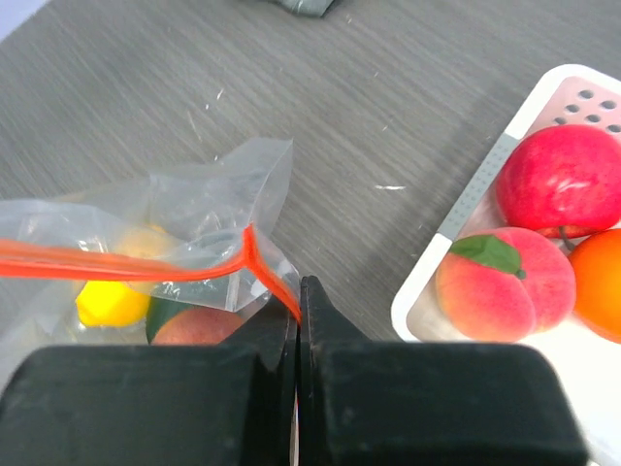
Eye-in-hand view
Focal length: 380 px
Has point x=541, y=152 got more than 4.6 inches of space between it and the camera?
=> Yes.
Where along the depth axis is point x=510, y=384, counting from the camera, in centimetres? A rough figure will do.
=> Approx. 3 centimetres.
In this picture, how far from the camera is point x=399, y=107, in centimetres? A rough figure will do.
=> Approx. 34 centimetres.
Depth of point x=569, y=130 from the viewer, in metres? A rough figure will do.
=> Approx. 0.24 metres.
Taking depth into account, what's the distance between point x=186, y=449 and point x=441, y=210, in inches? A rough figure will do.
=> Approx. 12 inches.
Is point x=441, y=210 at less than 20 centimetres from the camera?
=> No.
